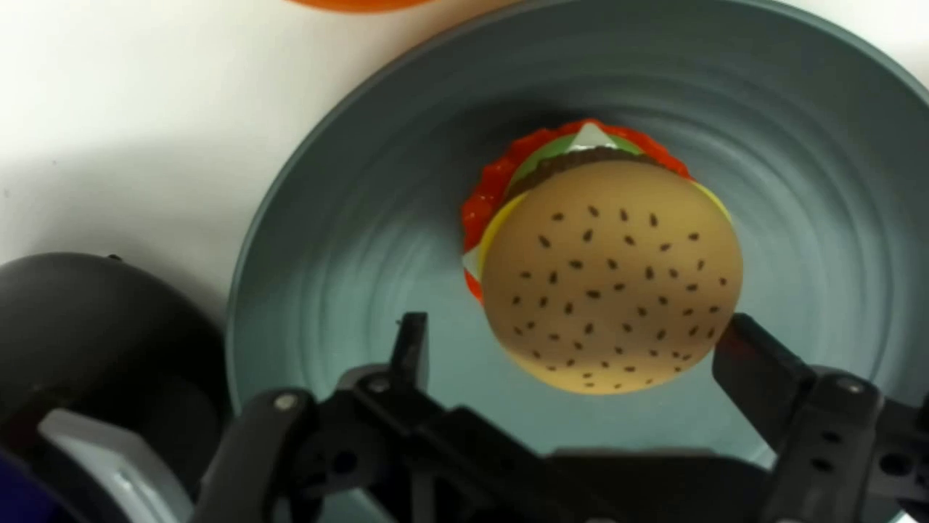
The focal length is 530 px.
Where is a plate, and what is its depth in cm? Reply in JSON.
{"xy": [334, 253], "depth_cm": 18.5}
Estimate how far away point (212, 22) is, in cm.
16.9
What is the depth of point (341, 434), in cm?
11.2
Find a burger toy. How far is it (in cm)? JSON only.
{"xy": [614, 283], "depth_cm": 12.6}
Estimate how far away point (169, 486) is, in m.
0.13
